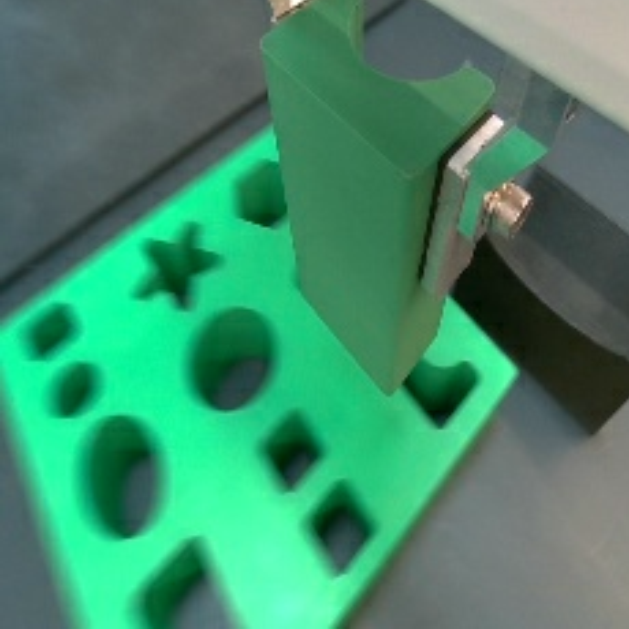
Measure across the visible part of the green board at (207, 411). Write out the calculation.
True size ≈ 23.9 cm
Edge pixels: (66, 279), (379, 573)
Size in pixels = √((379 − 66)² + (573 − 279)²) = 429 px
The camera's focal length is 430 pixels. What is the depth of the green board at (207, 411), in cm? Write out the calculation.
Distance = focal length × true size ÷ size in pixels = 430 × 23.9 ÷ 429 = 24.0 cm
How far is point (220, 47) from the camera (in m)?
0.41
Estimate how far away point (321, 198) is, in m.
0.14
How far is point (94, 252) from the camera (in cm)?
35.5
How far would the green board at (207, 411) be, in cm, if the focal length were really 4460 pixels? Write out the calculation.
Distance = focal length × true size ÷ size in pixels = 4460 × 23.9 ÷ 429 = 248.5 cm
